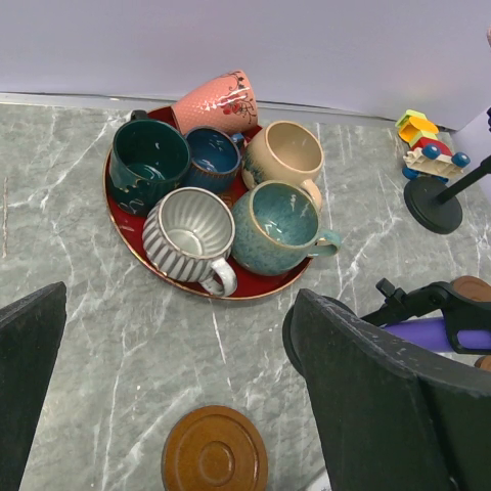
How far to go forward till I'm level with the red plate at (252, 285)? In m, please. 0.198m
How far to go forward till I'm level with the brown coaster at (215, 450)? In m, please. 0.017m
How far to go forward till I'm level with the pink cup at (224, 104)? In m, please. 0.393m
How far to go forward till I'm level with the teal cup at (276, 217)? In m, please. 0.275m
hmm, the brown coaster at (215, 450)... left of my hand or right? right
Would you say the pink cup at (224, 104) is left or right of the gripper? right
I need to line up with the red plate. How far sideways? In m, please. right by 0.073m
